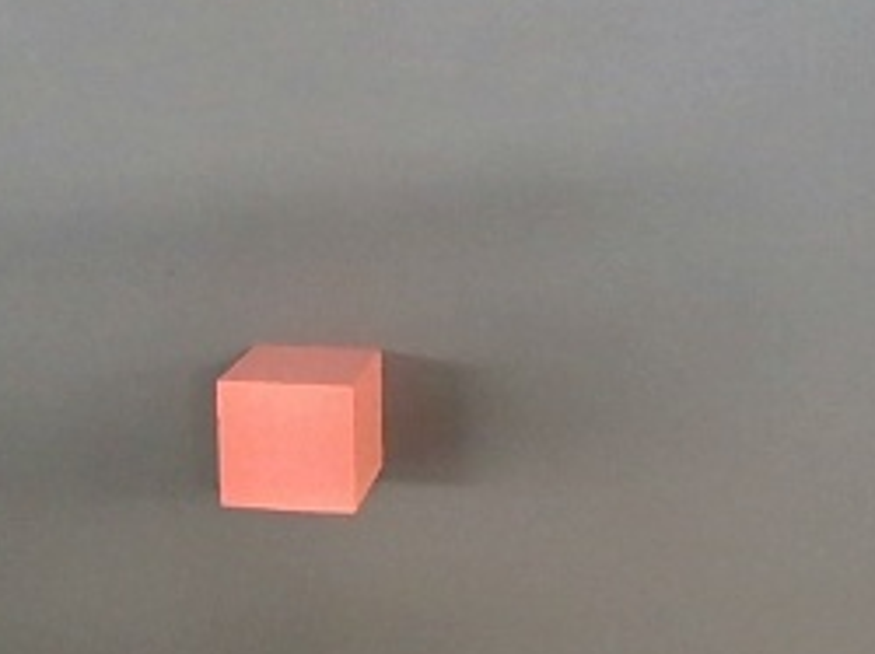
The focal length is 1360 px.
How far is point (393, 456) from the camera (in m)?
0.67
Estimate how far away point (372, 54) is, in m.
0.62
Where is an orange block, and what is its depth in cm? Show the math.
Location: (299, 407)
Edge pixels: (299, 347), (299, 508)
Size in the image = 508 - 347 = 161 px
Physical size ~ 7.5 cm
Depth = focal length * physical size / size in the image = 1360 * 7.5 / 161 = 63.4 cm
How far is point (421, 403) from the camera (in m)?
0.66
